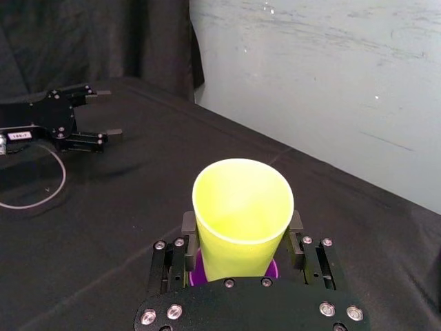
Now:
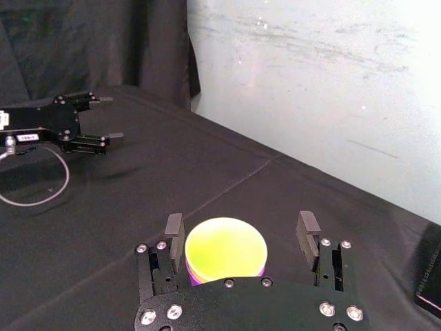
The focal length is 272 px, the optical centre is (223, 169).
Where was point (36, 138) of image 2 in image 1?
[29, 136]
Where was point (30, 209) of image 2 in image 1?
[25, 211]
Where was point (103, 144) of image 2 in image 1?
[100, 142]
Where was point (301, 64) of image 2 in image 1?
[310, 52]
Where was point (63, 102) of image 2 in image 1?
[57, 96]
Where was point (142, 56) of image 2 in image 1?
[143, 46]
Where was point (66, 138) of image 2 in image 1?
[60, 136]
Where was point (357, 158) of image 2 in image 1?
[369, 150]
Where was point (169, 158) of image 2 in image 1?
[172, 154]
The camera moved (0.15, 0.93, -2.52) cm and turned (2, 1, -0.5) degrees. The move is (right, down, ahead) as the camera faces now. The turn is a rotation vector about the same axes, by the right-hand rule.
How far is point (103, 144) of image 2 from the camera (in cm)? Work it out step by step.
In image 1: (100, 142)
Lens distortion: small
Corrected for the turn = (100, 142) rotated by (-2, -1, 0.5) degrees = (95, 150)
Shift in x = 95 - 103 = -8 px, too small to triangulate
Depth ≈ 34.6 cm
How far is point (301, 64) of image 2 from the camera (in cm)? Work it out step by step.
In image 1: (310, 52)
Lens distortion: small
Corrected for the turn = (310, 52) rotated by (-2, -1, 0.5) degrees = (305, 64)
Shift in x = 305 - 301 = 4 px, too small to triangulate
Depth ≈ 71.0 cm
